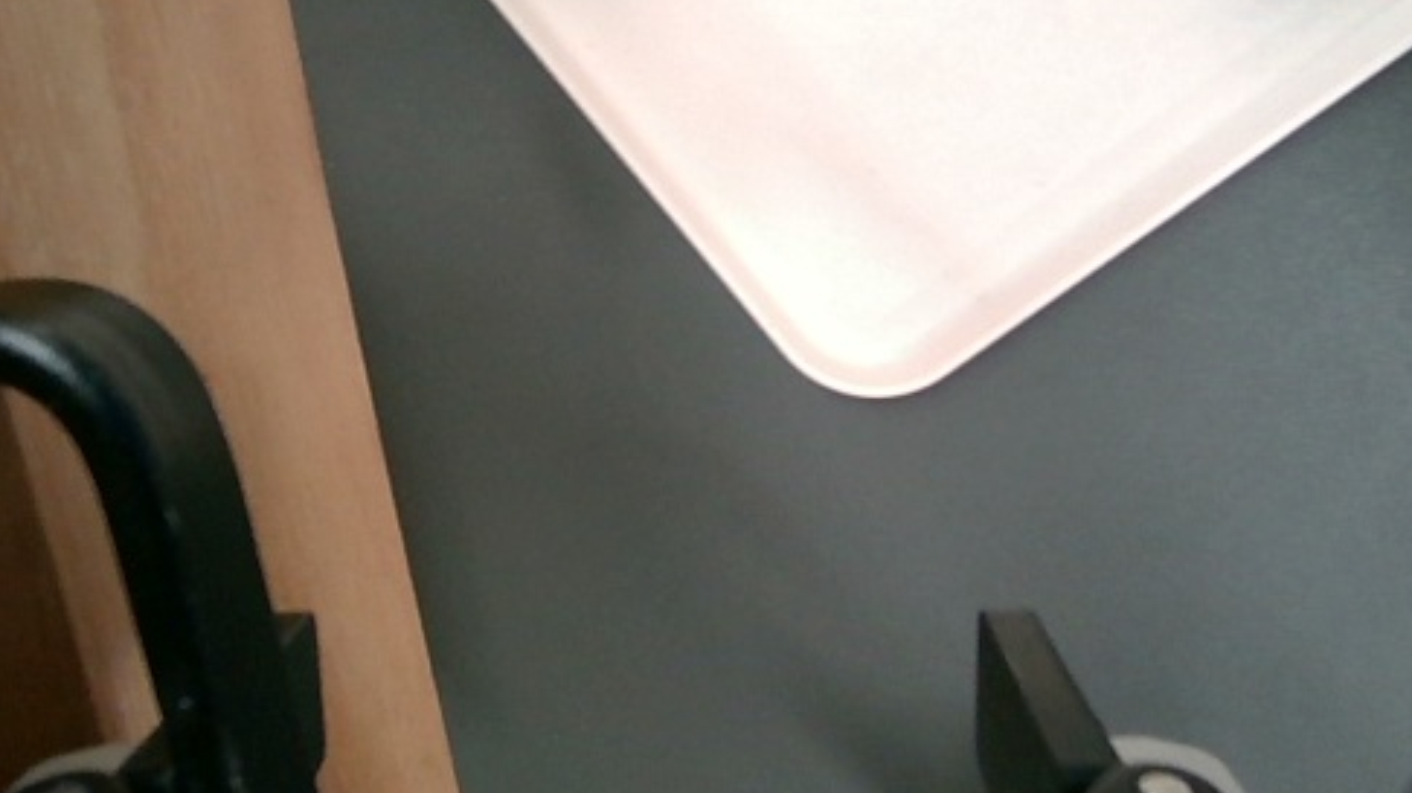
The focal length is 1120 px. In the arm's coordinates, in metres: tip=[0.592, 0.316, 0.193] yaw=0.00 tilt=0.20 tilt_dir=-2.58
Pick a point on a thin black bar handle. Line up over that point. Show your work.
Thin black bar handle: at (117, 509)
Where the gripper would land: (792, 265)
Offset right in the picture ≈ -0.038 m
Offset up in the picture ≈ 0.039 m, ignoring height (the point only appears below the landing spot because of the viewpoint)
Picture right, in the arm's axes = (cos(yaw), sin(yaw)) = (cos(0.00), sin(0.00)) = (1.000, 0.000)
Picture up, in the arm's axes = (-sin(yaw), cos(yaw)) = (0.000, 1.000)
Move = offset right × picture right + offset up × picture up = -0.038 × (1.000, 0.000) + 0.039 × (0.000, 1.000) = (-0.038, 0.039) m
New position = tip + move = (0.592, 0.316) + (-0.038, 0.039) = (0.554, 0.355) m
Distance to move = √((-0.038)² + 0.039²) = 0.054 m
Lined up to begin with (within 0.02 m)? 0.054 ≥ 0.02, so no
